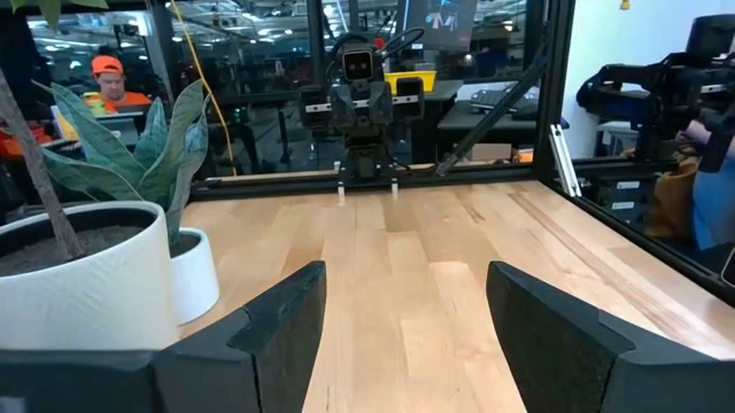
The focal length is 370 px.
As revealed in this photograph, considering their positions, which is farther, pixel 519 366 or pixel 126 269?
pixel 126 269

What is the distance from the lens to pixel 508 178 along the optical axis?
775 millimetres

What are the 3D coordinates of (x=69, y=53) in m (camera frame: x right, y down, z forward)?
(-2.173, -1.137, 2.652)

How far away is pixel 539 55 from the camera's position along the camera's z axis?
27.09 inches

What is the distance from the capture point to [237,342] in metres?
0.061

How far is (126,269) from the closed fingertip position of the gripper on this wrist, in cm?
22.9

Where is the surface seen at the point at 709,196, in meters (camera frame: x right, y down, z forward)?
(0.855, -0.035, 0.929)

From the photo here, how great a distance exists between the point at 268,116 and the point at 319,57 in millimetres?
2350

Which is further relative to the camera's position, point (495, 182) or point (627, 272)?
point (495, 182)

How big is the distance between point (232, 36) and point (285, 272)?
3193mm

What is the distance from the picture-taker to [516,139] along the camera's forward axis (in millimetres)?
1032

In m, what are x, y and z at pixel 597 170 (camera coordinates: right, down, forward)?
(0.471, -0.084, 0.766)

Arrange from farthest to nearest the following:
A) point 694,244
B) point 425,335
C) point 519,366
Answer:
1. point 694,244
2. point 425,335
3. point 519,366

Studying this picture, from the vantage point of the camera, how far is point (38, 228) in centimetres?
28.5

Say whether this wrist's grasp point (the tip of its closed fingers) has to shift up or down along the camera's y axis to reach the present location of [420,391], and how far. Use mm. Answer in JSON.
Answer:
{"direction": "down", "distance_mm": 124}

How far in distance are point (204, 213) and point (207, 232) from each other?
0.096 metres

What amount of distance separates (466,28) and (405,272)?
1.127 metres

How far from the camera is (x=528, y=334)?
0.269 feet

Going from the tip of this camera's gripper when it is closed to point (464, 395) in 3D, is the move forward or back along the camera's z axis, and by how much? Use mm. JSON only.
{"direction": "forward", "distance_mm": 177}

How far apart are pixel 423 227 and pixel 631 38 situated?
2.787 m

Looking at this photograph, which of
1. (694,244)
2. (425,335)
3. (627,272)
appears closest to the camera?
(425,335)

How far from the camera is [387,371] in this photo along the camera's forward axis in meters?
0.314

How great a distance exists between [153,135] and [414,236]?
36.1 centimetres

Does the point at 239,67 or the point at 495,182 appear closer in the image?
the point at 495,182

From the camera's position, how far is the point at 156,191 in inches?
13.69

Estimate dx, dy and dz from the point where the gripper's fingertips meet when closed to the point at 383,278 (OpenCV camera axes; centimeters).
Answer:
(0.5, 6.4, 34.7)

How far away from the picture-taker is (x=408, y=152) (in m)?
1.160
